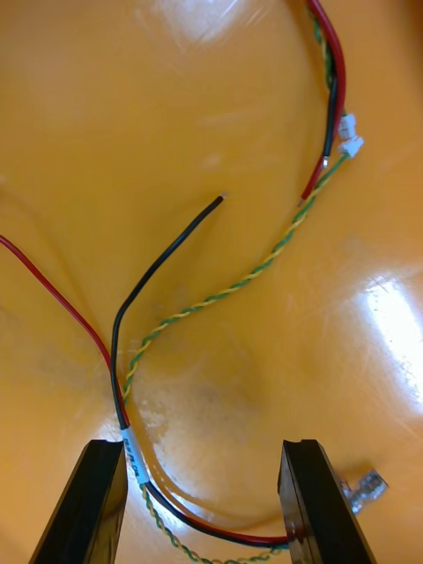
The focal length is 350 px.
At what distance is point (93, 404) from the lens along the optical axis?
0.129 metres

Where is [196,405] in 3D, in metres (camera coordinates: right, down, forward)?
(-0.003, 0.045, 0.126)

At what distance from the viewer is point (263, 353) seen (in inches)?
4.65

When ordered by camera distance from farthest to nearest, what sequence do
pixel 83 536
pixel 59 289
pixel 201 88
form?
pixel 59 289 → pixel 201 88 → pixel 83 536

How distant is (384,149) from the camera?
0.318 feet

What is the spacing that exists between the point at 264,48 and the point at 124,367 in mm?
108

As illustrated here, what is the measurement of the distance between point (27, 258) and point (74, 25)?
0.070 meters

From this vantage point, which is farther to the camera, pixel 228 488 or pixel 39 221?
pixel 228 488

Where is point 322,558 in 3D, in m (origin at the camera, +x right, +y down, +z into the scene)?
(0.023, 0.054, 0.067)

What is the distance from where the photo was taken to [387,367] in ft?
0.381

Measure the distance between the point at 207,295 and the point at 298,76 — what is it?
0.068 meters

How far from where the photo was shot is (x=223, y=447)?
5.14 inches

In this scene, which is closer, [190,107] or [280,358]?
[190,107]

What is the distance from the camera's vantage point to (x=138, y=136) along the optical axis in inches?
3.98

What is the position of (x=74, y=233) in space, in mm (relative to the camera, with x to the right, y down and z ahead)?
(-41, -15, 111)

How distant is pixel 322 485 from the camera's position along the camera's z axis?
0.085 metres

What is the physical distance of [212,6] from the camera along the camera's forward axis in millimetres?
90

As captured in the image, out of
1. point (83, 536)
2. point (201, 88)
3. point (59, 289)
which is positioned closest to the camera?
point (83, 536)

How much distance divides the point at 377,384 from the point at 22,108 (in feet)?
0.469

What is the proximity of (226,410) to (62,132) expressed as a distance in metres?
0.106

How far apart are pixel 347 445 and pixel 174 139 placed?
0.397ft

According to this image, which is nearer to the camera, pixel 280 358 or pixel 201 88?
pixel 201 88

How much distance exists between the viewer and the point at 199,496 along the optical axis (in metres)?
0.138
